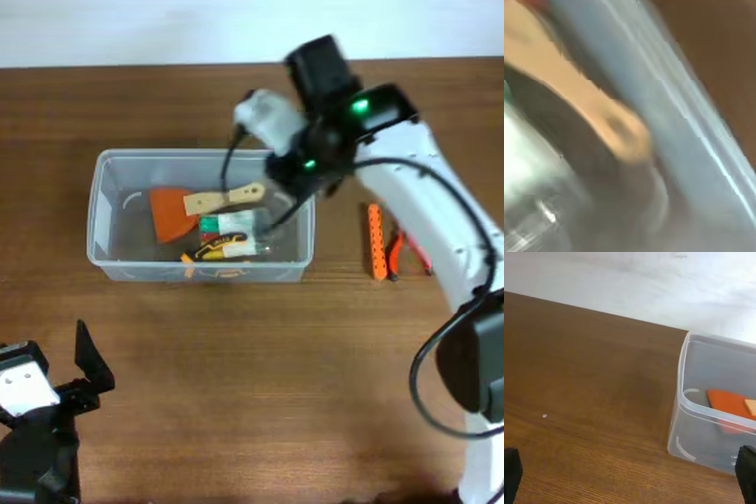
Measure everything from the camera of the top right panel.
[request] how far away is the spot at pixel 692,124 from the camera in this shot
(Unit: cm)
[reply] The range from the camera to the spot at pixel 692,124 is 25.6cm.
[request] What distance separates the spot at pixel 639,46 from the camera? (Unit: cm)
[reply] The z-distance from the camera to the spot at pixel 639,46 is 25.7cm.
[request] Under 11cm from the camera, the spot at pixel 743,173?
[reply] No
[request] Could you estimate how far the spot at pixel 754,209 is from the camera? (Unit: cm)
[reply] Relative to the camera, the spot at pixel 754,209 sits at a depth of 25.5cm.
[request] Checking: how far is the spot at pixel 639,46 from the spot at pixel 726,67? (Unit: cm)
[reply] The spot at pixel 639,46 and the spot at pixel 726,67 sit about 5.8cm from each other.
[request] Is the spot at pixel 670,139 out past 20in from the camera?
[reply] No
